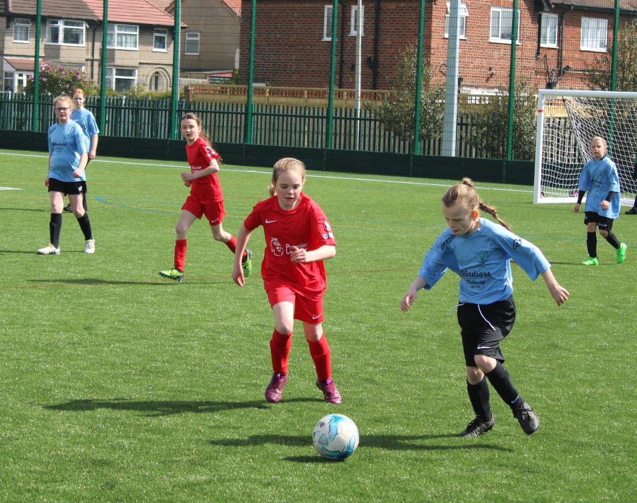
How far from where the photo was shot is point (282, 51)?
129 feet

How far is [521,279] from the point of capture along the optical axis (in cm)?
1059

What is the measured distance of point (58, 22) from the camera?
45.8 m

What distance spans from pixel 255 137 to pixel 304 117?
5.56ft

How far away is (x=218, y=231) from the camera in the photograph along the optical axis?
10273 mm

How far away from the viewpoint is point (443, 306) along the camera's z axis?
8.93 meters

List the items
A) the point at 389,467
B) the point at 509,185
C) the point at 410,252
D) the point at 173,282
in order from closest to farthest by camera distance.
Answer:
1. the point at 389,467
2. the point at 173,282
3. the point at 410,252
4. the point at 509,185

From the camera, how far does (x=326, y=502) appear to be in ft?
13.9

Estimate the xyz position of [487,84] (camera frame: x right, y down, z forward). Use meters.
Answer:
(5.21, -5.15, 29.95)

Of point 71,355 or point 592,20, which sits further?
point 592,20

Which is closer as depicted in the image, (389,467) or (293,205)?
(389,467)

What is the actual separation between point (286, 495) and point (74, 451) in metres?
1.18

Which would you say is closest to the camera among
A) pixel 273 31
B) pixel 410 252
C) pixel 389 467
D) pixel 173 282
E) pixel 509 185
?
pixel 389 467

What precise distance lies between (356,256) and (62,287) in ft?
13.1

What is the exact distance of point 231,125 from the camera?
29391mm

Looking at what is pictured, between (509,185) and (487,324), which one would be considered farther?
(509,185)

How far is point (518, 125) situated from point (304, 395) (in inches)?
819

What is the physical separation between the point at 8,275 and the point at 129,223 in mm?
4710

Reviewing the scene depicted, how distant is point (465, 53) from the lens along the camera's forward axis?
3272 cm

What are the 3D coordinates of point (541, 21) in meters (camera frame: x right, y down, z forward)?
(8.40, -8.67, 36.66)

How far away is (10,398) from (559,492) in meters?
3.14

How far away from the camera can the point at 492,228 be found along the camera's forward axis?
16.8 feet

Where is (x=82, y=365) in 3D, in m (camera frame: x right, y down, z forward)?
(-1.57, 0.75, 6.46)
